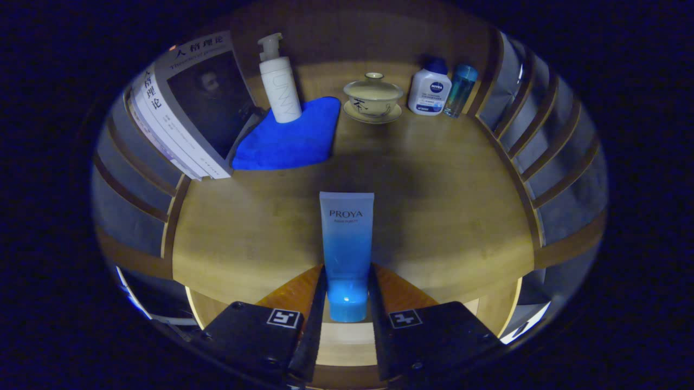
Of the blue cloth at (290,138) and the blue tube at (347,238), which has the smaller depth? the blue tube
Not the pixel distance, the real one: how far is the blue cloth at (290,138) from the blue tube at (347,238)? No need to be exact. around 0.17 meters
Guess how far the white pump bottle at (279,80) is from the lens. No need to be exact. around 0.17 meters
Quick check: how far is the white pump bottle at (279,80) from the slim blue bottle at (460,89)? No need to be exact. around 0.29 meters
How far is the wooden countertop at (445,216) to the spot at pixel (297,291)? No need to be exact. around 0.16 meters
How far would I have to move to get from the saucer at (373,98) to the spot at pixel (442,201) in a straight line? No need to be exact. around 0.17 meters
Could you figure out which of the saucer at (373,98) and the spot at pixel (496,239) is farther away? the saucer at (373,98)
